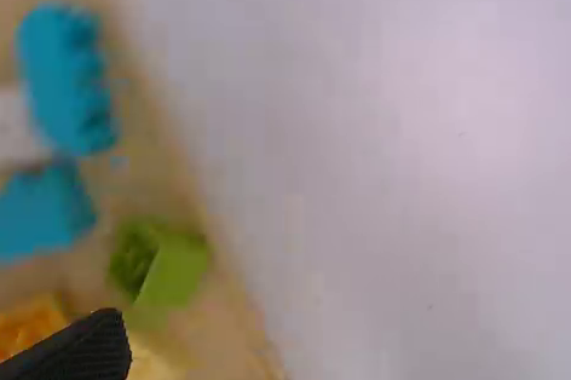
the blue block near (42, 211) L/R of the jaws: Left
forward gap from fingertips along the tool axis to the blue block near (42, 211): 10.4 centimeters
